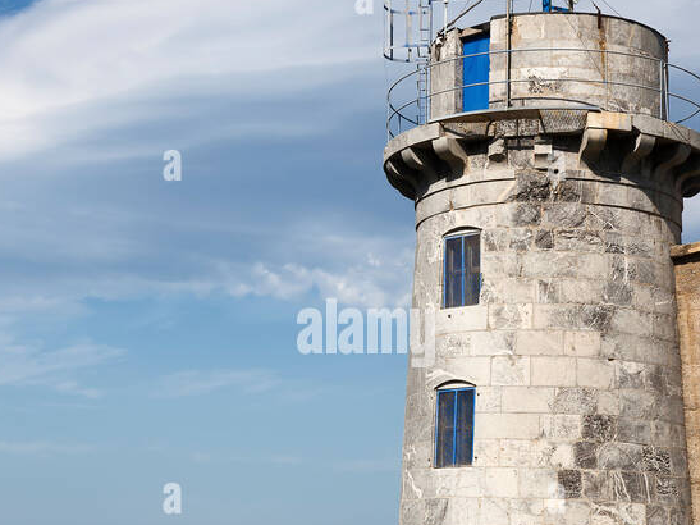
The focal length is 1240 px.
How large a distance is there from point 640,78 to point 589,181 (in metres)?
2.20

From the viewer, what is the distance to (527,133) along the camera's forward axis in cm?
2012

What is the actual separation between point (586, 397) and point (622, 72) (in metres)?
5.52

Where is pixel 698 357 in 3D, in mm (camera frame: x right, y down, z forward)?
(5710, 1560, 20234)

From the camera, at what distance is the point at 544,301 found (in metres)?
19.7

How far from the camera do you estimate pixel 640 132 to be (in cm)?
1987

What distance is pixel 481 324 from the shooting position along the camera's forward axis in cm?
1989

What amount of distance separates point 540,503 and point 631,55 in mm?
7646

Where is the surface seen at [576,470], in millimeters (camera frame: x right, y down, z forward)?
(3508, 3207, 18943)

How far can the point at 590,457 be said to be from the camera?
19.0m

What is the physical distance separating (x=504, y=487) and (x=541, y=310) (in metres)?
2.86

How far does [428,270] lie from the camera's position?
827 inches

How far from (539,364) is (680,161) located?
4.40 m

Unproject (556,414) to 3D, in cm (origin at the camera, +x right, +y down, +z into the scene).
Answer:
(322, 236, 1919)

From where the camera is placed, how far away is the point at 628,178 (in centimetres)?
2042

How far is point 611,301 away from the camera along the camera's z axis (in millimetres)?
19772

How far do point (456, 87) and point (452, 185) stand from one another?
5.81 feet

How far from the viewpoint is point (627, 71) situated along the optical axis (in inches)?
825
